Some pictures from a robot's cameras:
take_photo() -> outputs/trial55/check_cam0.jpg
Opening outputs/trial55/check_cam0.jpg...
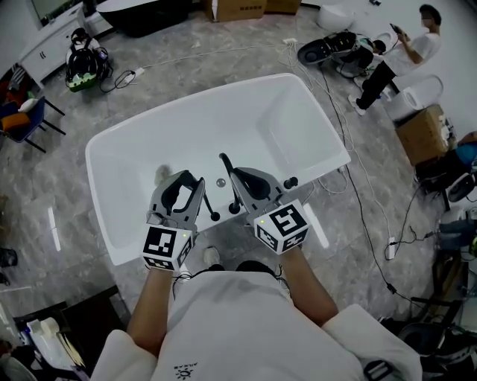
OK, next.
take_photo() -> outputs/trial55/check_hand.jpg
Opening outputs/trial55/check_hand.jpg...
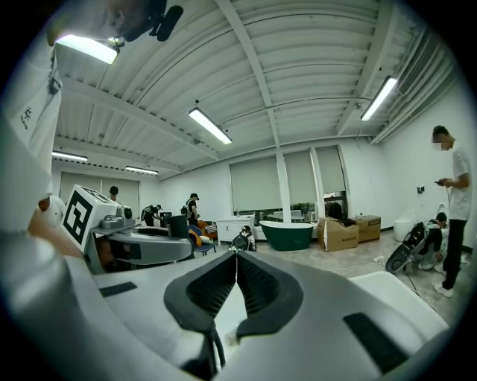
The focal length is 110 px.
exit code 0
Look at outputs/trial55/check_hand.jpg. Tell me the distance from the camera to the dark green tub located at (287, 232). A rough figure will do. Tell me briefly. Roughly 2.2 metres from the viewpoint.
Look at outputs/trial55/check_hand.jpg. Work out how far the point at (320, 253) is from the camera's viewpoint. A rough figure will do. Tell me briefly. Its depth is about 1.8 metres.
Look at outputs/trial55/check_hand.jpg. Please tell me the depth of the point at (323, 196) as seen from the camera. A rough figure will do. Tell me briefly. Approximately 2.5 metres.
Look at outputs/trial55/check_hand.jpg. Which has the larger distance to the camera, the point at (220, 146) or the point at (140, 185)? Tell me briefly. I think the point at (140, 185).
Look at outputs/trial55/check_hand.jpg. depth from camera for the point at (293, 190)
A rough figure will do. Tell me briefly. Around 2.9 metres.
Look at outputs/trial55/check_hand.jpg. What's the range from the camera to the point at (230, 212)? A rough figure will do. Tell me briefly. Looks like 3.5 metres.
